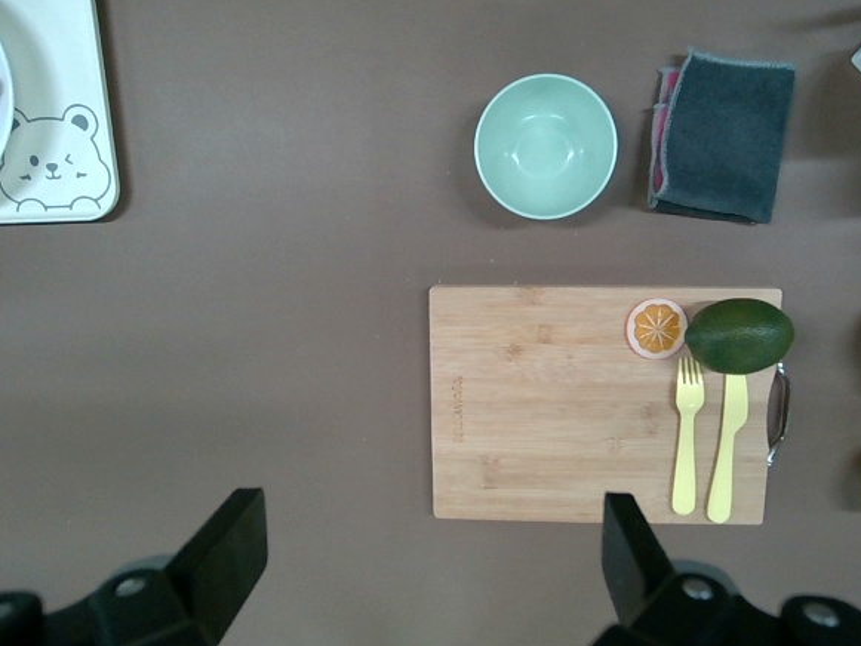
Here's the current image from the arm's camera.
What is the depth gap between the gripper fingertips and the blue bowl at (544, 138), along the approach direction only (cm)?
38.4 cm ahead.
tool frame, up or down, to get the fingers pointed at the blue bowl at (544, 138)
In the gripper's frame, the vertical direction toward the blue bowl at (544, 138) is up.
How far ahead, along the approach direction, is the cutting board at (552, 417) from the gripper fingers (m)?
0.391 m or so.
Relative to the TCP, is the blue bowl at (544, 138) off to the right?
Yes
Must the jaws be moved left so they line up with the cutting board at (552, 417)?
No
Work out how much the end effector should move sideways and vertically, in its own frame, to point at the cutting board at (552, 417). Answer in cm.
Move 8.7 cm to the right and 10.4 cm down.
